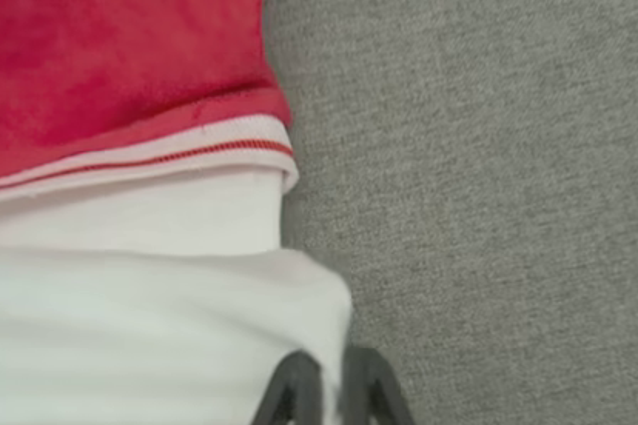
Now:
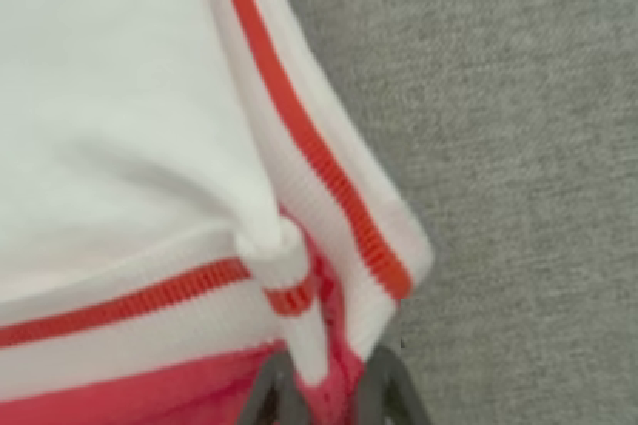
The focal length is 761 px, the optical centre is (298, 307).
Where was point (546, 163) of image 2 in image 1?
[450, 14]
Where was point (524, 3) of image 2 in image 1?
out of view
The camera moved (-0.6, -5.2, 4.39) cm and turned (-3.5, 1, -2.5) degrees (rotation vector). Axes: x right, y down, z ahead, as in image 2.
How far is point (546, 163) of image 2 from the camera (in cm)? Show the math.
Match in image 1: (450, 14)
Lens distortion: small
Corrected for the turn = (450, 14) rotated by (3.5, -1, 2.5) degrees = (454, -33)
Disparity in y = -33 - 163 = -196 px
Pixels from centre = -33 - 307 = -340 px
Depth = (focal length * move down - pixels from centre * move ahead) / disparity = (761 * (-5.2) - (-340) * 4.39) / (-196) = (-3957.2 - (-1492.6)) / (-196) = -2464.6 / (-196) = 12.6 cm
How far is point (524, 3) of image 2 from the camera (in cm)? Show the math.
Match in image 1: out of view, so can't triangulate
Depth by eye: about 12.7 cm
